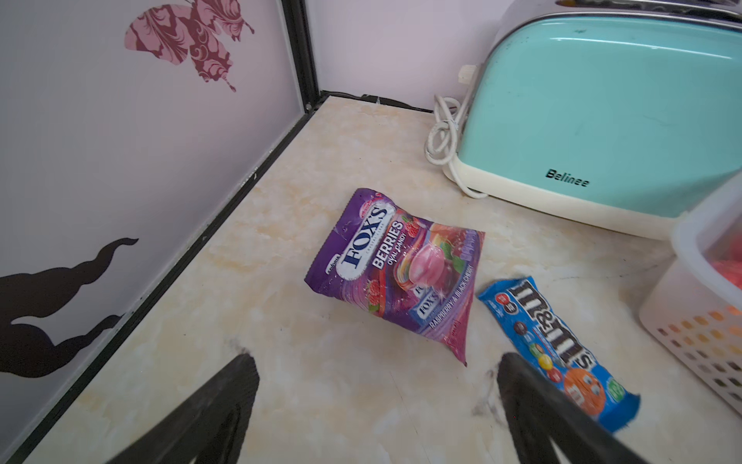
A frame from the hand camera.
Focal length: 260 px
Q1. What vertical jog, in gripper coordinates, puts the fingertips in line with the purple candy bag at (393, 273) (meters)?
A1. Down 0.065 m

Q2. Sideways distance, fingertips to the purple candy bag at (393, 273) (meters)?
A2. Right 0.019 m

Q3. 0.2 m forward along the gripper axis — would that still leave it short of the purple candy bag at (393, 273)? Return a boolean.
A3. False

